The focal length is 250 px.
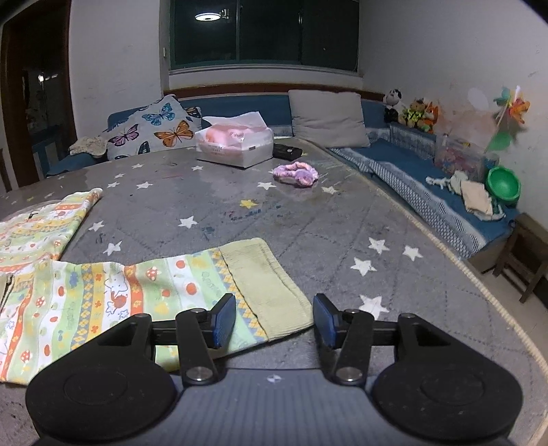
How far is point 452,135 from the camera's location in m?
1.40

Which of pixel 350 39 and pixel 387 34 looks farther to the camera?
pixel 350 39

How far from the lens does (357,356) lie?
0.207ft

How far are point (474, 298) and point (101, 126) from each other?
2240 mm

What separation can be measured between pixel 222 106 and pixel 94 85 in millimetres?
1077

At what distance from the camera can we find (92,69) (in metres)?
1.24

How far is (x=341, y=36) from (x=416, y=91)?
1178 millimetres

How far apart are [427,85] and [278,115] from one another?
49.74 inches

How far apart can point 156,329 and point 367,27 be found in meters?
3.12

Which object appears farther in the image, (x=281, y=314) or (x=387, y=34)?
(x=387, y=34)

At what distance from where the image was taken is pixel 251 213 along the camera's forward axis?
28.3cm

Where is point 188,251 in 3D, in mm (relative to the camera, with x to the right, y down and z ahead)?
(-79, 12, 226)

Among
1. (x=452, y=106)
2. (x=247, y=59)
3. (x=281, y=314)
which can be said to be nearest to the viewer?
(x=281, y=314)

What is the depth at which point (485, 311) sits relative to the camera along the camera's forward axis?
0.522ft

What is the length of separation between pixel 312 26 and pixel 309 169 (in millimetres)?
2702

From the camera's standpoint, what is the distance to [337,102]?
1665 millimetres

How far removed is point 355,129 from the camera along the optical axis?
1.72m

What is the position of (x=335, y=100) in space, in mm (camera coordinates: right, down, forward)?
(456, -1018, 1662)

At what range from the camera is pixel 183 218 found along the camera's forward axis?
0.27 meters

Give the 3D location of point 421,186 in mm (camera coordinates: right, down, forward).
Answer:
(759, -265, 1136)

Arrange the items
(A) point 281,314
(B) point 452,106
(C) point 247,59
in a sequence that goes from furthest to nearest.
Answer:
(C) point 247,59 > (B) point 452,106 > (A) point 281,314

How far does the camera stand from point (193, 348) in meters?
0.07

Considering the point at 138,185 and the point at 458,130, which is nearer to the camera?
the point at 138,185
